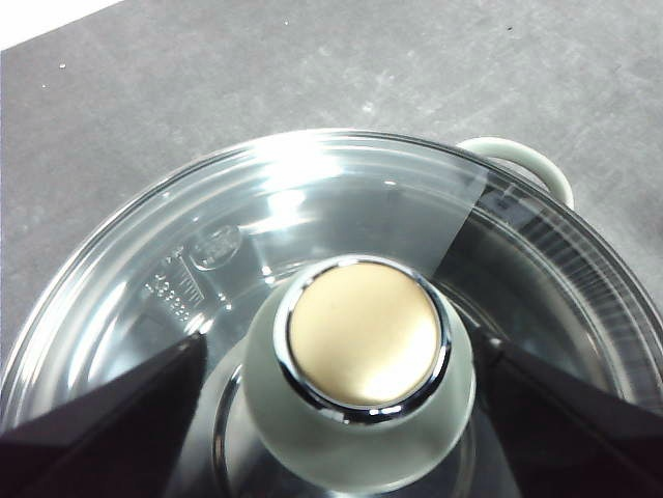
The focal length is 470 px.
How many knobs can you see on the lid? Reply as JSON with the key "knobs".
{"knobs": 1}
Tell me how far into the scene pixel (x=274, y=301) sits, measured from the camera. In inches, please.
5.9
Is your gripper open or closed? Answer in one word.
Open
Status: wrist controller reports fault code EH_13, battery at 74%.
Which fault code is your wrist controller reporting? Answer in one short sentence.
The wrist controller is reporting fault code EH_13.
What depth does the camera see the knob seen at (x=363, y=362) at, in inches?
4.8
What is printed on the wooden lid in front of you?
The lid is clear glass, not wood.
